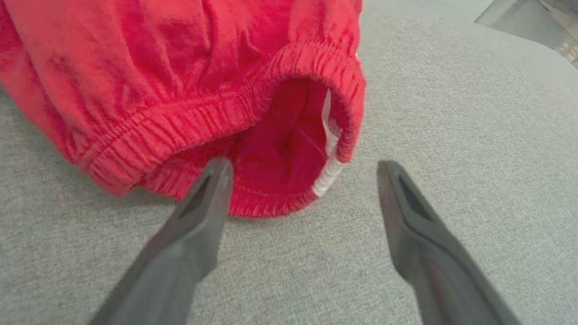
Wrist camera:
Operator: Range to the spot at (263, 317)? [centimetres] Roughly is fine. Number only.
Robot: 15
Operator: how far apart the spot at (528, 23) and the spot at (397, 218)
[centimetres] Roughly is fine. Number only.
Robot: 304
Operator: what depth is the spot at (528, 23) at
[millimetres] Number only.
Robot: 2469
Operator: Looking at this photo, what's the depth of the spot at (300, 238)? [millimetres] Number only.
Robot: 180
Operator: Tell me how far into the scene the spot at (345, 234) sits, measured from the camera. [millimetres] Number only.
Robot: 193
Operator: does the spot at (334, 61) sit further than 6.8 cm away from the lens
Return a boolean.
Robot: True
